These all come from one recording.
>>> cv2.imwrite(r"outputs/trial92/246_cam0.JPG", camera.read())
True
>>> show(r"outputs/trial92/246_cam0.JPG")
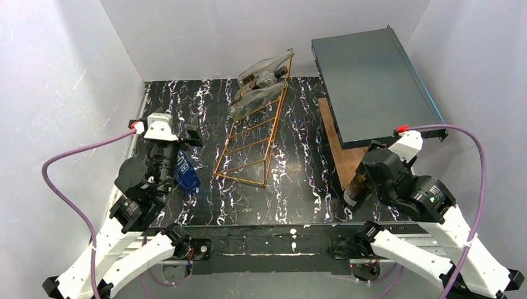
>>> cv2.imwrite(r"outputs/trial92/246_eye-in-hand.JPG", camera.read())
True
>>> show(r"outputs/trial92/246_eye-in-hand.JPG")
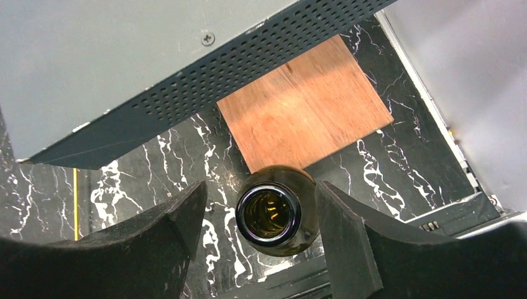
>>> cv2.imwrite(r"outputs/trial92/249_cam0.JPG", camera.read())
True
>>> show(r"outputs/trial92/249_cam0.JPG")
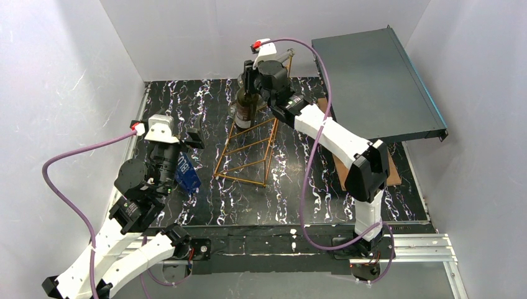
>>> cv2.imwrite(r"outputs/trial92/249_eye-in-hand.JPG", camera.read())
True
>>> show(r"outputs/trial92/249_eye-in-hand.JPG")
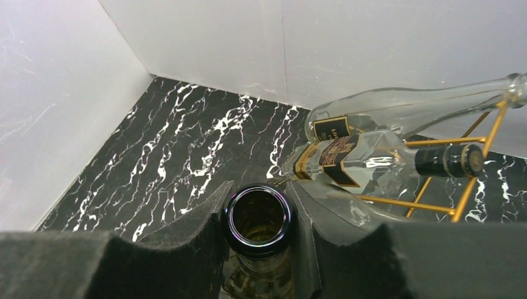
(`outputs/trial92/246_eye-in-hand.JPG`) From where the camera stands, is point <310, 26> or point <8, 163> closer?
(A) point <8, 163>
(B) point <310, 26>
B
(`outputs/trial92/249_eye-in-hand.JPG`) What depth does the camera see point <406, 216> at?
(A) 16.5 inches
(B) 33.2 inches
A
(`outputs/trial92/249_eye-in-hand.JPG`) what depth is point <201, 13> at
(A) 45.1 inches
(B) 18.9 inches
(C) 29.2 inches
B
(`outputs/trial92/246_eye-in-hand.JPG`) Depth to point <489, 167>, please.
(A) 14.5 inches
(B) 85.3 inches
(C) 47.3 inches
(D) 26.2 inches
A
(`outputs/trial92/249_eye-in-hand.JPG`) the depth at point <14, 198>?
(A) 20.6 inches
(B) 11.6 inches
A
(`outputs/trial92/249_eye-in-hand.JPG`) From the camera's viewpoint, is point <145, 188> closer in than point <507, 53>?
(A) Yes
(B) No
B
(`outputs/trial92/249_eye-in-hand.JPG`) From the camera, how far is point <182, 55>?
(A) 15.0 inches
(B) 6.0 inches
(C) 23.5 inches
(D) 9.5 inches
C
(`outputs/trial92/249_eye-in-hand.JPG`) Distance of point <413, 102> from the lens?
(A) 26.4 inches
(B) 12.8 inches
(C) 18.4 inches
B
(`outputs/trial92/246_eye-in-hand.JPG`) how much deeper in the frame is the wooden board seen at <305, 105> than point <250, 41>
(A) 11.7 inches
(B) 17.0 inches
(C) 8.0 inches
A
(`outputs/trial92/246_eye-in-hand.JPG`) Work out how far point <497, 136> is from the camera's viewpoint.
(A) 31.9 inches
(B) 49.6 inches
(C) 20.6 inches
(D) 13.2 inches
D
